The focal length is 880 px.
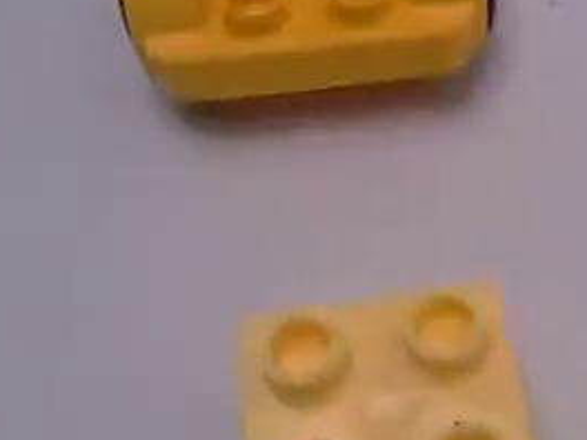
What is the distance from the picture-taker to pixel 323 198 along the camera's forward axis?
0.140m

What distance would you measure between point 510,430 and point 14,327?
7.9 centimetres

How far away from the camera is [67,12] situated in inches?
6.96

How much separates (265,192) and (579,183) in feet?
0.164

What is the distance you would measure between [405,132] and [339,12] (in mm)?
24

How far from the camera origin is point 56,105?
163mm

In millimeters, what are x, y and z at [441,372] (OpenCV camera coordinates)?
(16, 17, 95)

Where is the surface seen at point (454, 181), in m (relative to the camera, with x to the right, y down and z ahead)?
(0.026, -0.006, 0.137)

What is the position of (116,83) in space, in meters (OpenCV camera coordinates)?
(-0.031, -0.025, 0.163)

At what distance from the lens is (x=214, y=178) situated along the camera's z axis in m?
0.146

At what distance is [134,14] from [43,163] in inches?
1.33

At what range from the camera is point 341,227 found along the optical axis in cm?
13.6

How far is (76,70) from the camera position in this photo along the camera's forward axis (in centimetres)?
16.7

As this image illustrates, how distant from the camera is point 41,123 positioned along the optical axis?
161mm

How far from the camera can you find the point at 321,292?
0.130 metres

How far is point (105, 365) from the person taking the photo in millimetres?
130
